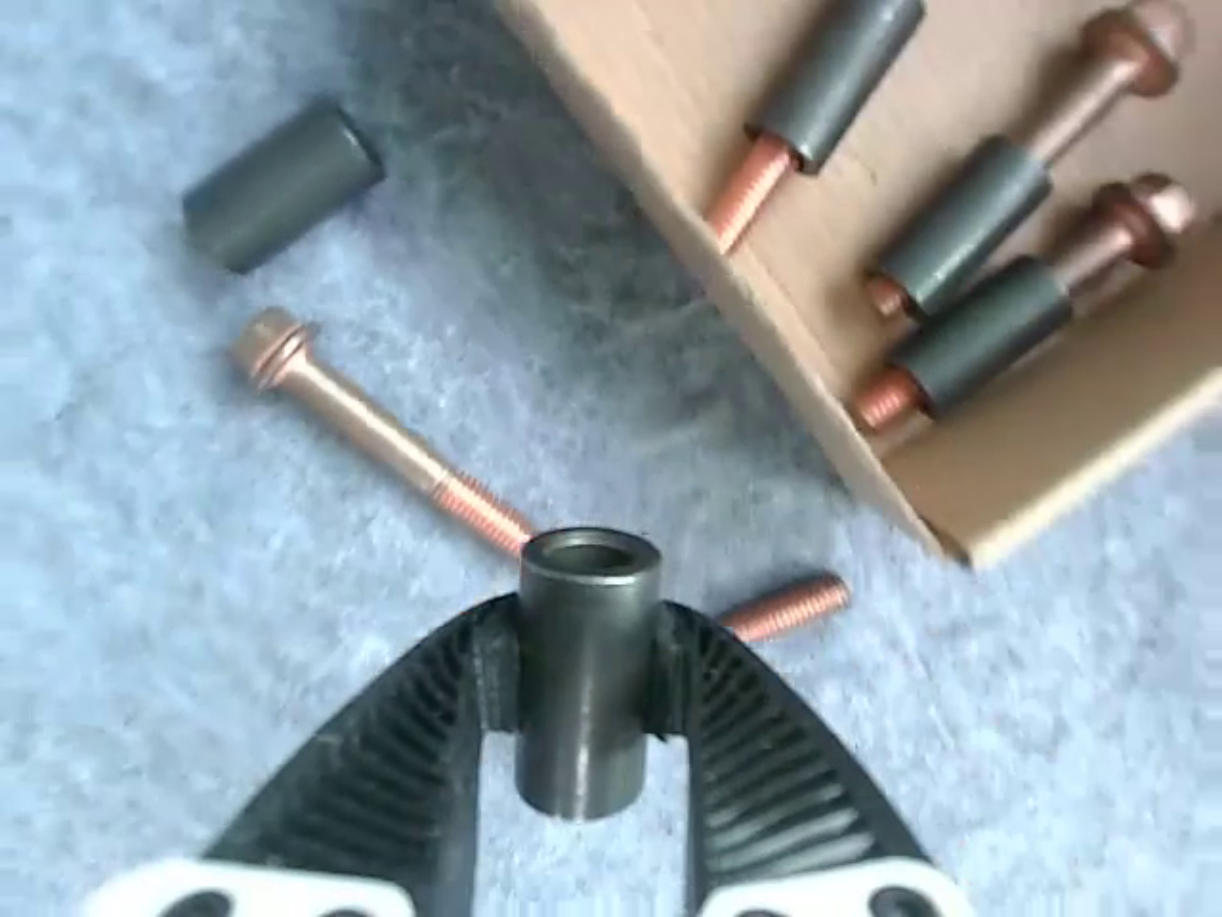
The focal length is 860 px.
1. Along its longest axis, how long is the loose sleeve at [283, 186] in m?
I'd put the loose sleeve at [283, 186] at 0.038 metres.
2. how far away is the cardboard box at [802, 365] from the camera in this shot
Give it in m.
0.139 metres, roughly.
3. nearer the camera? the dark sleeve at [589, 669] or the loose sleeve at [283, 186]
The dark sleeve is in front.
